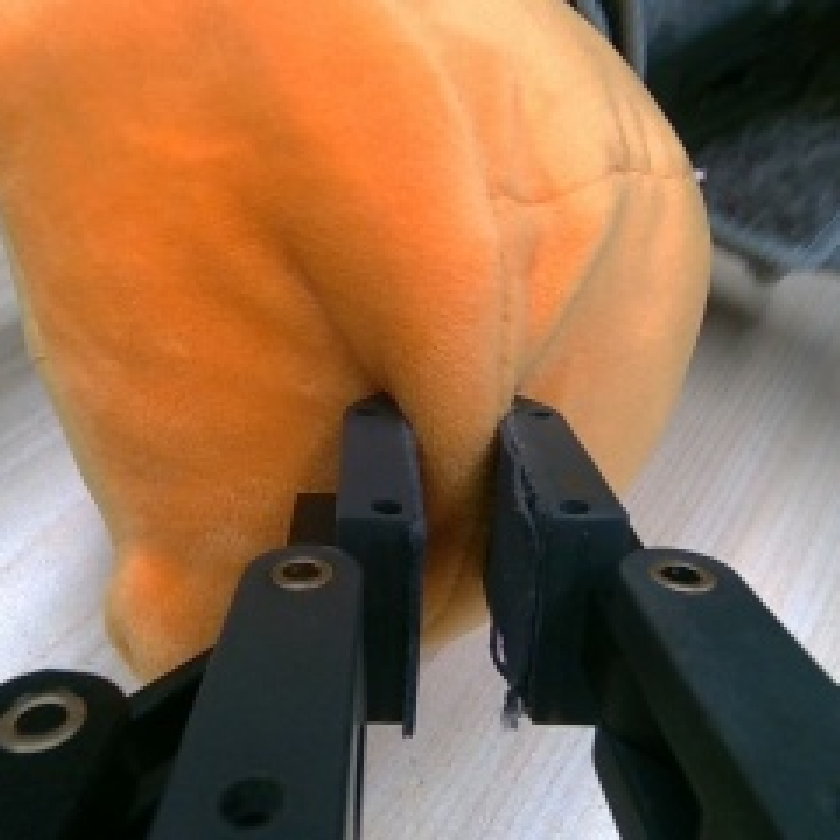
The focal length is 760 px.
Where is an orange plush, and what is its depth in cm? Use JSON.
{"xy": [348, 201], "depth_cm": 8.6}
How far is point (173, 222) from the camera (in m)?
0.092
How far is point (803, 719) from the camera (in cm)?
5.2
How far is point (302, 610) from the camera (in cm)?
6.5
